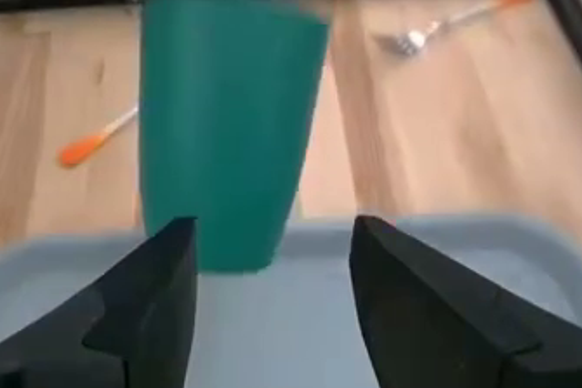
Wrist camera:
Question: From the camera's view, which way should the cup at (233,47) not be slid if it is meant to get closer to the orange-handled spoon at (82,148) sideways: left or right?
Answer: Right

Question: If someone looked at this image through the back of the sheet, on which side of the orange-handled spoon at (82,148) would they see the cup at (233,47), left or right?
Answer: Left

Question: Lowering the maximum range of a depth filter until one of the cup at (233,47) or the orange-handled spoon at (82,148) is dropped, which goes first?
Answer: The orange-handled spoon

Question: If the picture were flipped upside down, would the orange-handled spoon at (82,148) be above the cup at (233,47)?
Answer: Yes

